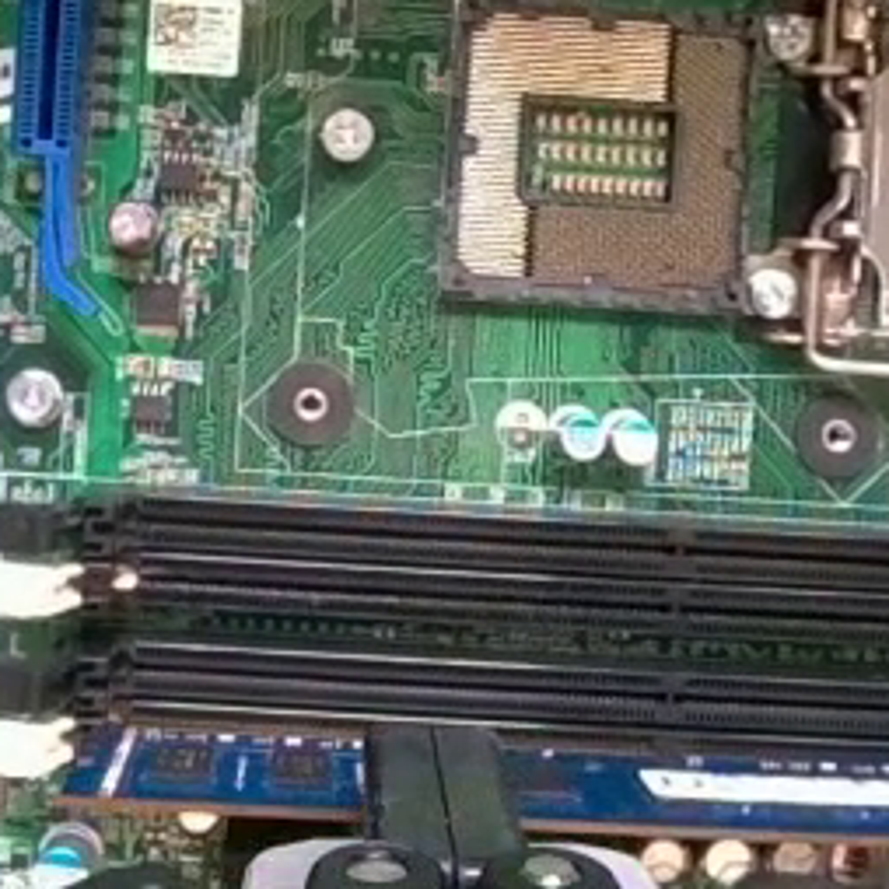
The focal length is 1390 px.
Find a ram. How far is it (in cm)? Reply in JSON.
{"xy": [789, 789], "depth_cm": 17.8}
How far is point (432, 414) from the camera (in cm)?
19.7
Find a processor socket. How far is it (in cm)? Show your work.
Location: (610, 159)
Edges: (452, 150), (742, 168)
Size in pixels = sqrt((742 - 452)^2 + (168 - 150)^2) = 291 px
Real size ≈ 4.1 cm
Distance from the camera = focal length * real size / size in pixels = 1390 * 4.1 / 291 = 19.6 cm
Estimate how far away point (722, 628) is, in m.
0.192
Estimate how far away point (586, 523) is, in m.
0.192
